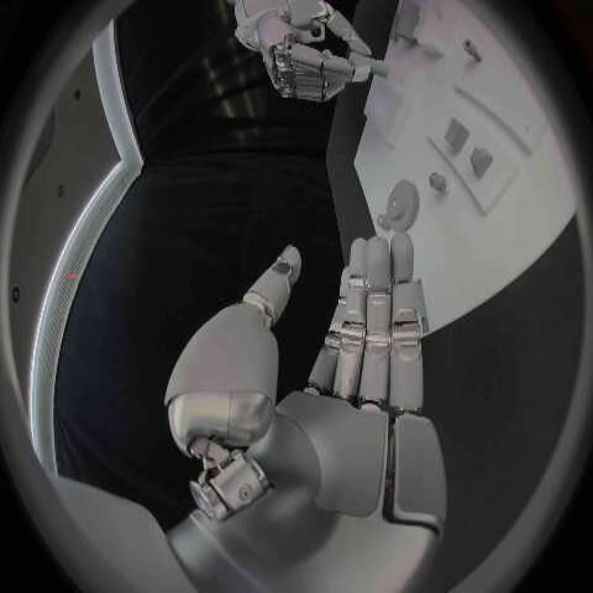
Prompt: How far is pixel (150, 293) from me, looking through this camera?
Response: Roughly 725 mm from the viewpoint.

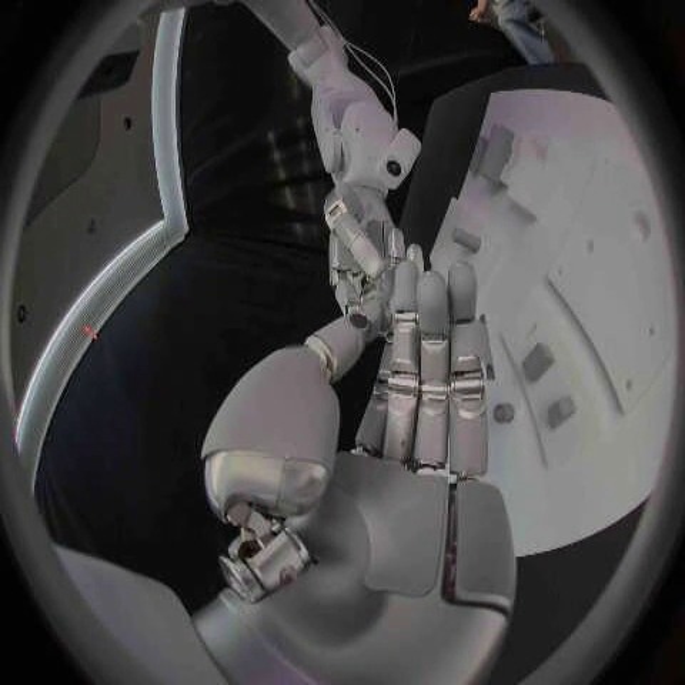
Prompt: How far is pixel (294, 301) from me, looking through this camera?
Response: Roughly 1124 mm from the viewpoint.

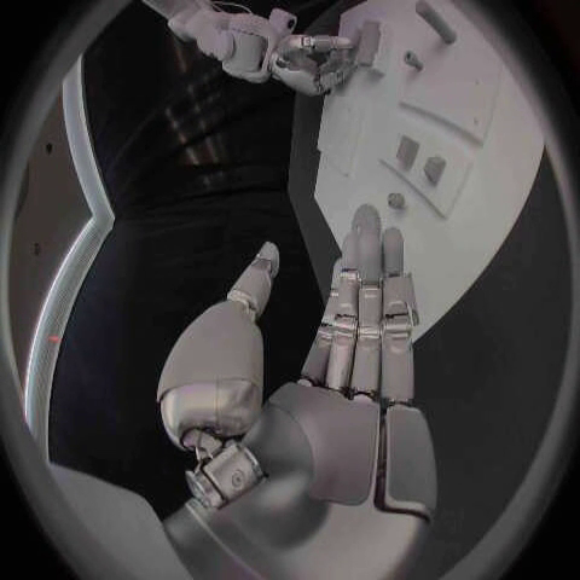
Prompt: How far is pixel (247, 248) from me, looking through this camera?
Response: Roughly 1021 mm from the viewpoint.

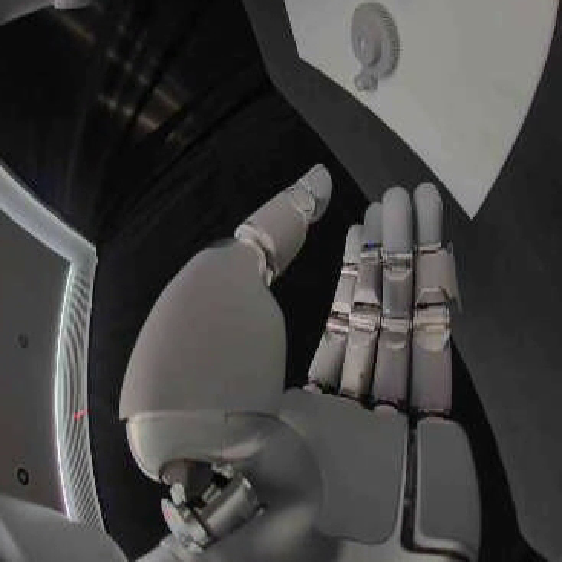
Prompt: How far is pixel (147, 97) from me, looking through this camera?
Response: Roughly 934 mm from the viewpoint.

